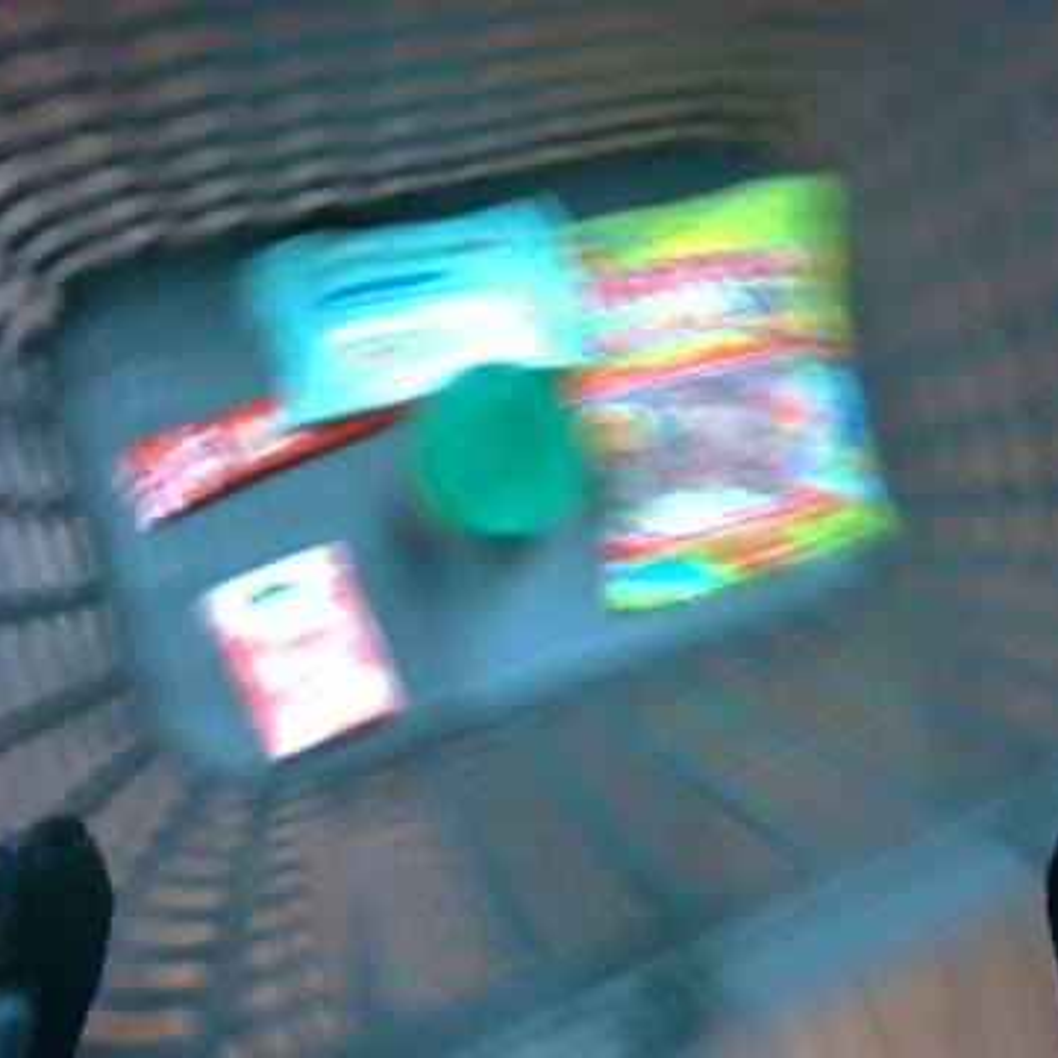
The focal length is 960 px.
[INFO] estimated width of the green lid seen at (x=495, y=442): 6 centimeters.
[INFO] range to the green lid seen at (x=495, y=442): 35 centimeters.
